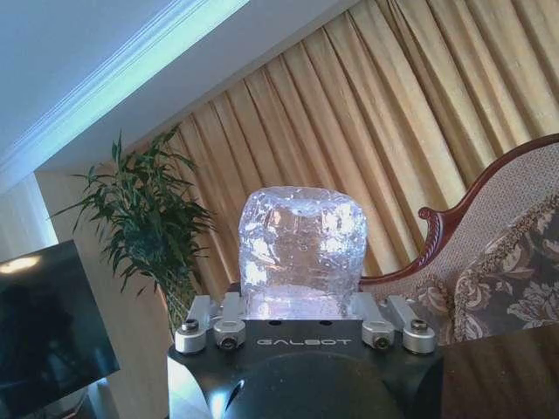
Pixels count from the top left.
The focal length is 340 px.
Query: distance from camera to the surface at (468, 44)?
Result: Approximately 2.04 metres.
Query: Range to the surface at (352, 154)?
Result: About 2.35 metres from the camera.
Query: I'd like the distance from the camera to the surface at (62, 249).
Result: Around 2.32 metres.
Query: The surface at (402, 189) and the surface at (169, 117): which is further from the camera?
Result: The more distant is the surface at (169, 117).
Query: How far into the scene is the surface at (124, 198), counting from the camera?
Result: About 2.25 metres from the camera.
